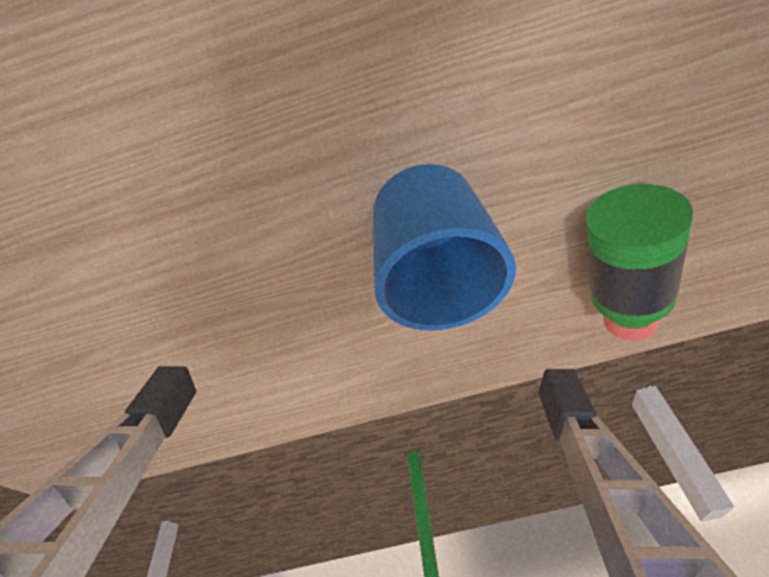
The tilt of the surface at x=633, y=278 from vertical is 60 deg.
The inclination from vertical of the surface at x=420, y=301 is 3 deg.
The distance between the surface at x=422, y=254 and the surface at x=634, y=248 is 10 cm.
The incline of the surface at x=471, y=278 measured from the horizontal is 86 deg.
